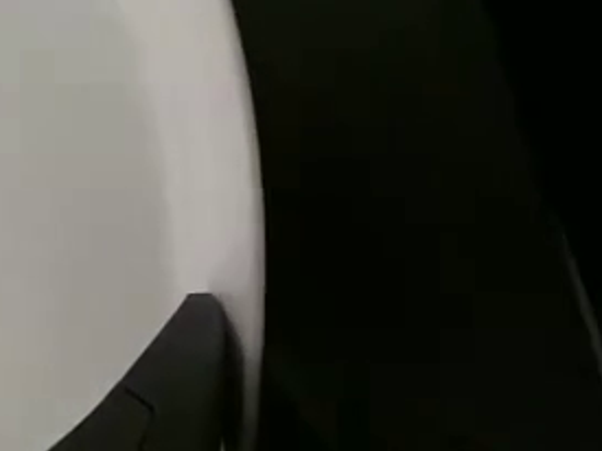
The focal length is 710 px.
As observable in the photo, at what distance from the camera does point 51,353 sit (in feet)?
0.445

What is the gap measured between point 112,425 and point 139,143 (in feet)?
0.229

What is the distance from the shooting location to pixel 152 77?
0.395ft

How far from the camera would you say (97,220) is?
0.129 meters

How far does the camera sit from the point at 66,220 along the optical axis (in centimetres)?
13.1

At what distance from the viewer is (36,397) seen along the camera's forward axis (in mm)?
137

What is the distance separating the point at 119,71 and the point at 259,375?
0.208ft

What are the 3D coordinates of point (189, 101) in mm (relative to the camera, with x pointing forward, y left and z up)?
(116, 19, 20)

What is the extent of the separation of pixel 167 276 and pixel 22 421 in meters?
0.046

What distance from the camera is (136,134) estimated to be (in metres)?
0.124

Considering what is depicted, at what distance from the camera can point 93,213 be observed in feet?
0.425

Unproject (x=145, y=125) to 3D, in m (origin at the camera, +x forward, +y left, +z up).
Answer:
(0.124, 0.028, 0.018)

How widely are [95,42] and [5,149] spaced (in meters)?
0.030

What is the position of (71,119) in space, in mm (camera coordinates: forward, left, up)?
(128, 43, 20)

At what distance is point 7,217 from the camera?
0.136 meters

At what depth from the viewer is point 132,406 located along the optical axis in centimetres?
6.9
